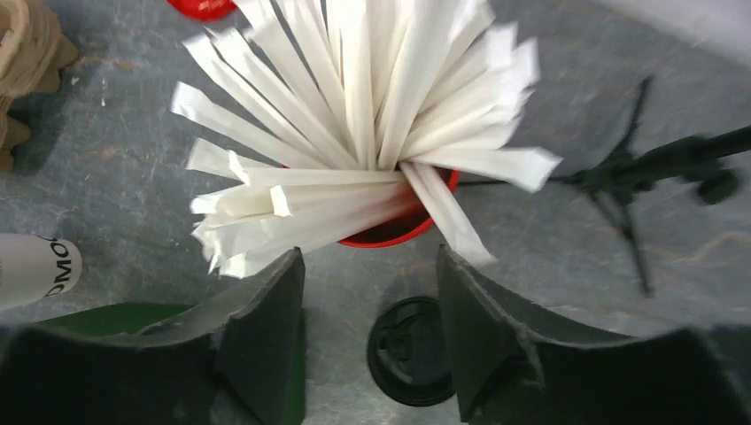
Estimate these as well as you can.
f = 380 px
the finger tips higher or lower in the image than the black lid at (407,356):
higher
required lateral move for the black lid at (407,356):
right
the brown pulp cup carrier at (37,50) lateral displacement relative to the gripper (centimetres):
33.2 left
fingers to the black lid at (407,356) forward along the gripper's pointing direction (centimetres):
3.4
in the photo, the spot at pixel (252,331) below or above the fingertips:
below
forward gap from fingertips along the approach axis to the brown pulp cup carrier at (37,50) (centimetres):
28.2
